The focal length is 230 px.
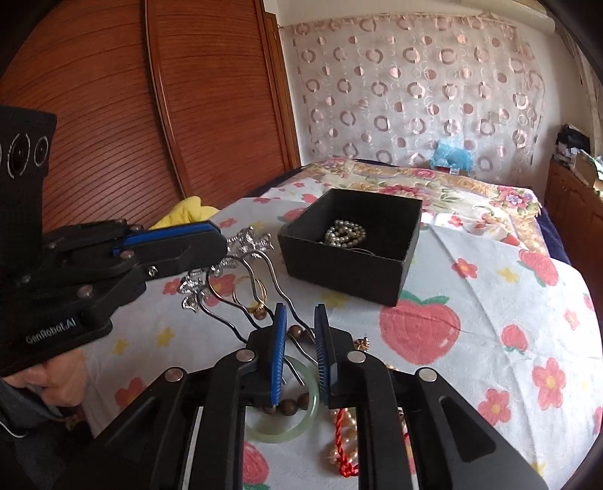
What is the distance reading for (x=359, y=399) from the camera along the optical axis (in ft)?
0.212

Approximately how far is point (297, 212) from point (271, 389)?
13.81 inches

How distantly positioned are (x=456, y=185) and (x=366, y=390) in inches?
52.01

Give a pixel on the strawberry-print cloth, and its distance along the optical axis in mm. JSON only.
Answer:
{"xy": [490, 302], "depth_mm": 179}

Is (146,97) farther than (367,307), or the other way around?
(146,97)

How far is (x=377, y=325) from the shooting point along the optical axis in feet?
0.640

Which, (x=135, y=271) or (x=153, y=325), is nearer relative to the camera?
(x=135, y=271)

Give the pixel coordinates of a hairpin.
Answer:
[241,260]

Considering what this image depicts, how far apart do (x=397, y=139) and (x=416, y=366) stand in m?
2.056

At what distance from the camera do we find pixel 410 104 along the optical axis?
147.6 cm

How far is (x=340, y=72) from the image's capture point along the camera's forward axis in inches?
62.22

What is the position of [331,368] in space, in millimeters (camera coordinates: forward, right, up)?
(75, 11, -41)

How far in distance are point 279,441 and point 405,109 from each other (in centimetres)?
213.4

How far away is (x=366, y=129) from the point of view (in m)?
1.816

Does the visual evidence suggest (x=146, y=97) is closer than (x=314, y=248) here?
No

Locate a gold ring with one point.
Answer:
(253, 292)

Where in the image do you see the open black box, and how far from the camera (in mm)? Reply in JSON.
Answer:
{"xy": [342, 273], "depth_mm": 215}

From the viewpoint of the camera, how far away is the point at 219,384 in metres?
0.062

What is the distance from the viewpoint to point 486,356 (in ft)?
0.453

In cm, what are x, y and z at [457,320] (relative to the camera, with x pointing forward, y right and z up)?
(17.6, 14.8, -6.3)

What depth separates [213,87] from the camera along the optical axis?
31.23 inches

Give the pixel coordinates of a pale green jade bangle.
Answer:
[286,426]
